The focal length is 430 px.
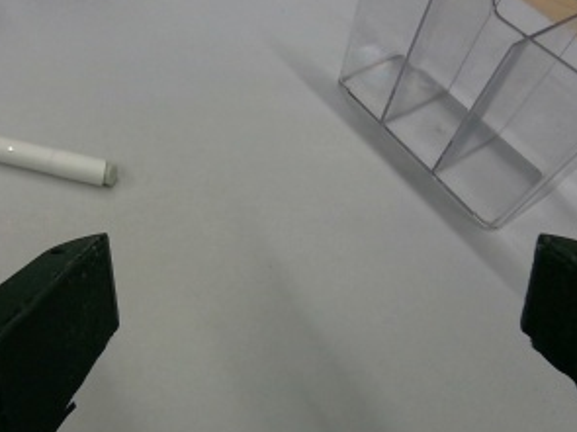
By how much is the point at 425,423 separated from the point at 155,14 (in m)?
0.28

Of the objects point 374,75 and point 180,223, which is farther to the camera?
point 374,75

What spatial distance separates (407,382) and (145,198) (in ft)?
0.46

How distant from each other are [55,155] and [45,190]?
17mm

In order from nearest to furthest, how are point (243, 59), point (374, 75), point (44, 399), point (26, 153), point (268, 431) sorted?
point (44, 399)
point (268, 431)
point (26, 153)
point (374, 75)
point (243, 59)

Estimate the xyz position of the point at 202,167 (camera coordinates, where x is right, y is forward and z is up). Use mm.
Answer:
(-44, 215, 25)

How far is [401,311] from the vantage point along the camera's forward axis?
0.18 m

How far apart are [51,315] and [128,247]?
4.80 inches

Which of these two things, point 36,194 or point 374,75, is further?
point 374,75

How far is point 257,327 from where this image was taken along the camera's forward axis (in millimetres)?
173

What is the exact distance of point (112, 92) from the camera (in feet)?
0.77

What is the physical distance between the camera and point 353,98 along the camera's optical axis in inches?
10.06

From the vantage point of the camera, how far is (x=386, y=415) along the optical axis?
16.1 centimetres

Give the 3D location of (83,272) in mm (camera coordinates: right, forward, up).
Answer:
(-38, 78, -11)

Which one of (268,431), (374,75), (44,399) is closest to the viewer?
(44,399)

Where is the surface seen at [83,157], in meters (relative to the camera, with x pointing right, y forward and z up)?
(-0.096, 0.195, 0.027)

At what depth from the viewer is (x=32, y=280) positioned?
0.07 m

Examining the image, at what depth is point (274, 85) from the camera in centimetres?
25.4

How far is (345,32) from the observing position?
0.29 m

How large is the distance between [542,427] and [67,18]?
0.33m

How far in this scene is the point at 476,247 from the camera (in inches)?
8.18

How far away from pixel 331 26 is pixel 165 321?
22.6 cm

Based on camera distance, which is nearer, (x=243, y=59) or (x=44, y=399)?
(x=44, y=399)
